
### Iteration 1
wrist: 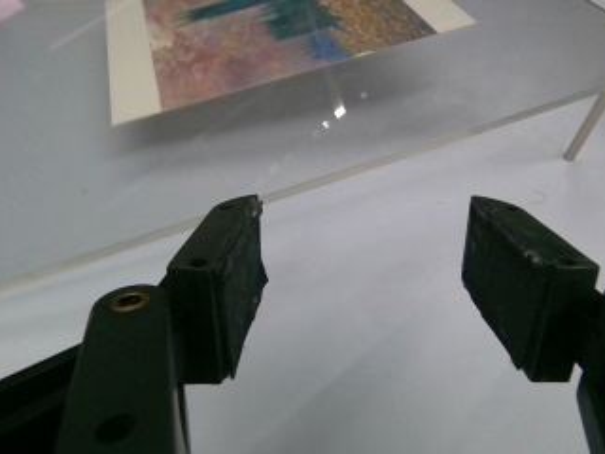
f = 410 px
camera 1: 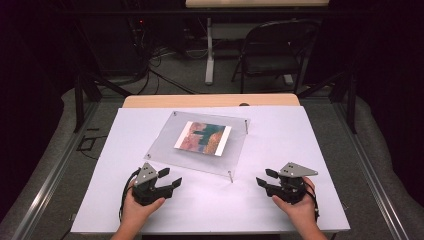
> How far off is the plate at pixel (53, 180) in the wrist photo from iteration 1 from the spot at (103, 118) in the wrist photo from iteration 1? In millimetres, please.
~49 mm
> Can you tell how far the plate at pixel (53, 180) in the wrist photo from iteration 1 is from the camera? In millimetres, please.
195 mm.

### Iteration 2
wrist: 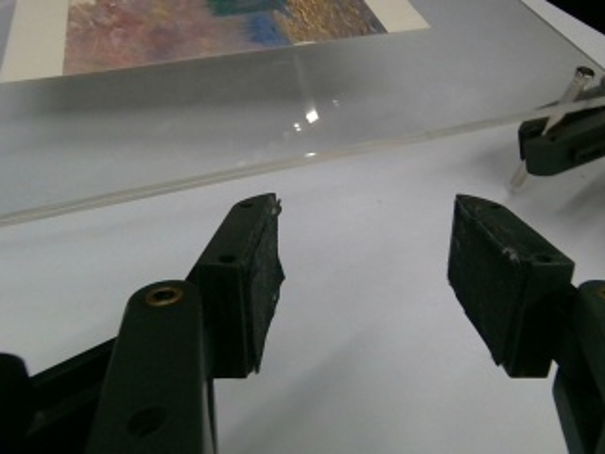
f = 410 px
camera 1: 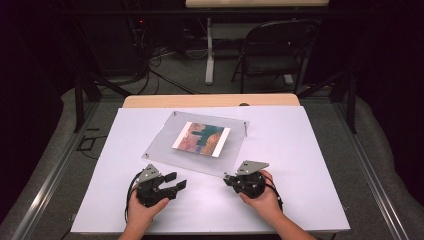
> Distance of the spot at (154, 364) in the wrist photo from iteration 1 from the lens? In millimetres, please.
59 mm.
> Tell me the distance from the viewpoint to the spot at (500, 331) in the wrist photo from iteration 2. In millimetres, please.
78 mm.
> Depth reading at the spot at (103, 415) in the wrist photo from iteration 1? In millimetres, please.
Depth: 50 mm.
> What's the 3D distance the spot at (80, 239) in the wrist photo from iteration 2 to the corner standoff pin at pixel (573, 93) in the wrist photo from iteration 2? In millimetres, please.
I'd say 223 mm.
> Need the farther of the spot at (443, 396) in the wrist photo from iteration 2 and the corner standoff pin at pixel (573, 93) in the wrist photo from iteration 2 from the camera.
The corner standoff pin at pixel (573, 93) in the wrist photo from iteration 2 is further.
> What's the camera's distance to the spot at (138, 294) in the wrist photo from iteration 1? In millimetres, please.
About 76 mm from the camera.
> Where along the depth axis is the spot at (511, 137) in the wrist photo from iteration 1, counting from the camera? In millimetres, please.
Roughly 236 mm.
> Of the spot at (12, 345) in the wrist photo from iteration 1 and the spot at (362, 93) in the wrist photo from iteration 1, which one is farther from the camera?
The spot at (362, 93) in the wrist photo from iteration 1 is further.
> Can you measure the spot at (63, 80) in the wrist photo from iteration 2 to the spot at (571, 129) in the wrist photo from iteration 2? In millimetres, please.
245 mm
